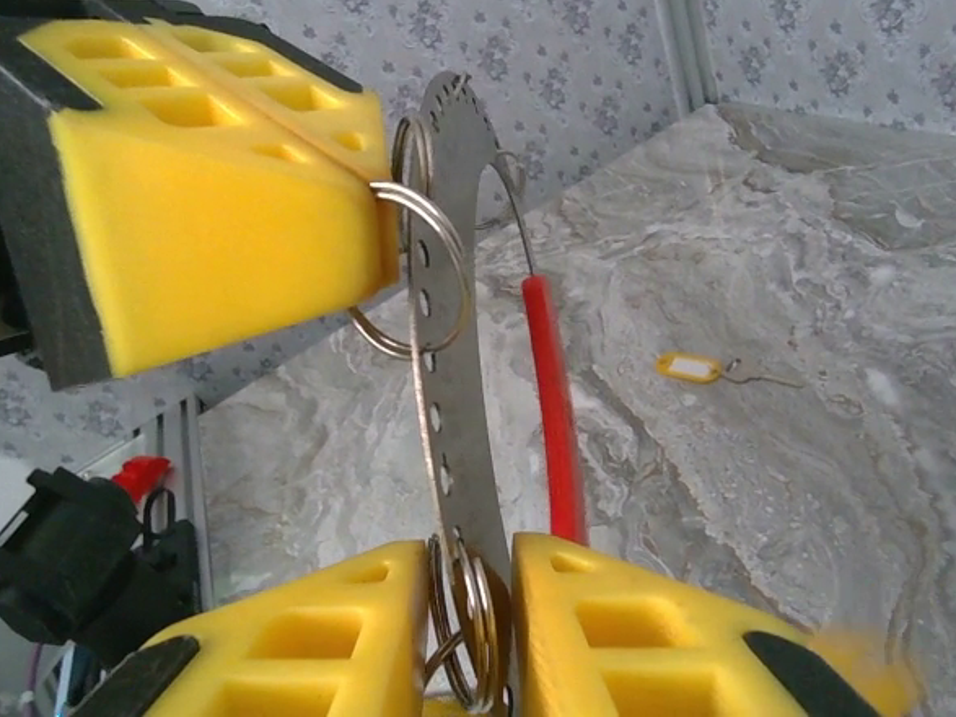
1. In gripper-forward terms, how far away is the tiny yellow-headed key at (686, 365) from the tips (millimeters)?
336 mm
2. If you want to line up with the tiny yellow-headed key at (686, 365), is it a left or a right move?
right
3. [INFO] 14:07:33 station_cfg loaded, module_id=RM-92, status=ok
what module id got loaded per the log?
RM-92
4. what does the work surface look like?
It's a grey, marble-patterned tabletop with swirling veins.
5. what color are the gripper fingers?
The gripper fingers are yellow with some black parts.
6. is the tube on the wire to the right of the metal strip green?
No, it's red.
